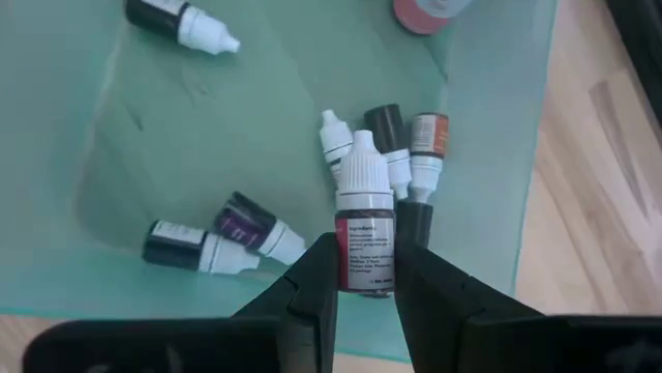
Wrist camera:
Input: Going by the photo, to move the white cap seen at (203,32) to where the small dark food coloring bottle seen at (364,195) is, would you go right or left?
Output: Right.
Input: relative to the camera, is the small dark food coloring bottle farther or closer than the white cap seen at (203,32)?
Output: Closer.
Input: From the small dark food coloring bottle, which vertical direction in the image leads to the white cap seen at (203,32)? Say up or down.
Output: Up.
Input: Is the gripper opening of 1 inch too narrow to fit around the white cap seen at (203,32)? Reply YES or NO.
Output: NO.
